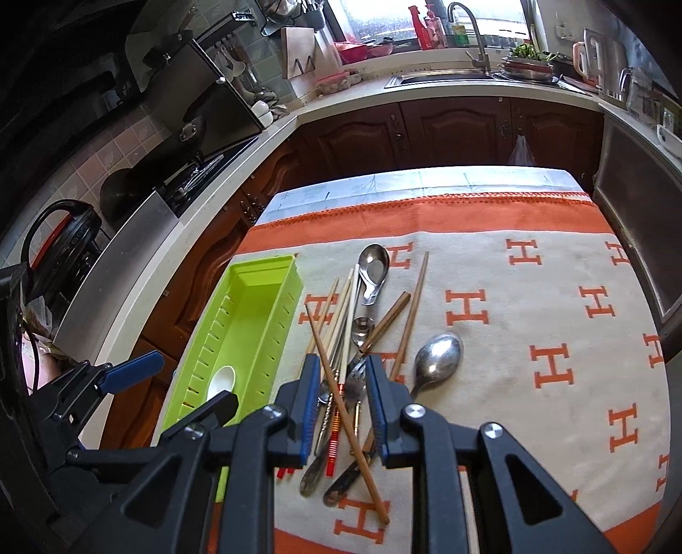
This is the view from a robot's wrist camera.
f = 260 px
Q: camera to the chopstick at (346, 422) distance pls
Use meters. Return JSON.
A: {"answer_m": 0.209}
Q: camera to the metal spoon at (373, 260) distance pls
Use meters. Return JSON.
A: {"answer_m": 0.332}
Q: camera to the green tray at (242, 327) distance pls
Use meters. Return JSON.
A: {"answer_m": 0.341}
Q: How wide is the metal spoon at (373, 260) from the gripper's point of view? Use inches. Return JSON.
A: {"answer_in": 1.3}
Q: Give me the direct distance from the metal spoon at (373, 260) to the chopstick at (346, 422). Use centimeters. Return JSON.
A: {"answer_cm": 20.1}
